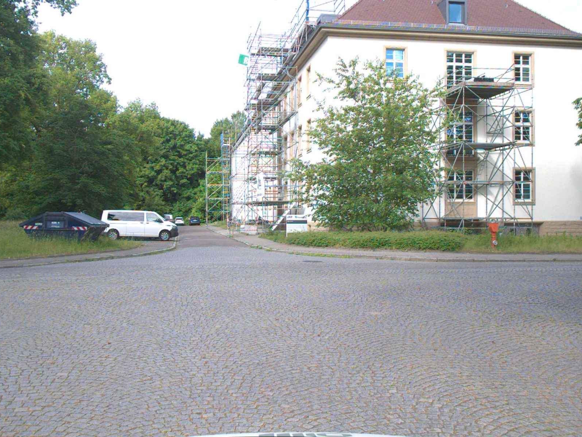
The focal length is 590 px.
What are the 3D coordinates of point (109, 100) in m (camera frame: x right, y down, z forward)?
(-19.90, -12.29, 63.75)

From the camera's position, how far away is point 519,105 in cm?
3723

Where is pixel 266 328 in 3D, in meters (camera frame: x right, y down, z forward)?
(-0.34, 1.45, 8.17)

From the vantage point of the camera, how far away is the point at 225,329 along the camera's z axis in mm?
8087

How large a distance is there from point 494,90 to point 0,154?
31.3m

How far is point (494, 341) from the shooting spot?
758 cm

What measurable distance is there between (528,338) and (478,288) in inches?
197

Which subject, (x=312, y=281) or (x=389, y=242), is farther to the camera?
(x=389, y=242)

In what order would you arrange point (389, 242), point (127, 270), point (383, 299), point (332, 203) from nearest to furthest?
point (383, 299) < point (127, 270) < point (389, 242) < point (332, 203)

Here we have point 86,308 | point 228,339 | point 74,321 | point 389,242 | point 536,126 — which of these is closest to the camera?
point 228,339

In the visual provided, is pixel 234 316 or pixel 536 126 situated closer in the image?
pixel 234 316

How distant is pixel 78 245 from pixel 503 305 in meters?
19.3

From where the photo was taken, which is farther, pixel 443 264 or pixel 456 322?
pixel 443 264

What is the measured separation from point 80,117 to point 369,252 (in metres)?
36.9

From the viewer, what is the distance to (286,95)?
48738 millimetres

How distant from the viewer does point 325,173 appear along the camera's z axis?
28.6m

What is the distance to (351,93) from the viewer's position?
2997cm

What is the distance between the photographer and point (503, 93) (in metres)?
34.6

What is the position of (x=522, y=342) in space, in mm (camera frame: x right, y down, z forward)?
(2900, 1478, 7459)

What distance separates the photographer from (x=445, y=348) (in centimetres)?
705

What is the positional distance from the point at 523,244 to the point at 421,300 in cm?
1523

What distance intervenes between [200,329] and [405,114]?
78.0ft

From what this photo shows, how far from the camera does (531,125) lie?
37447mm
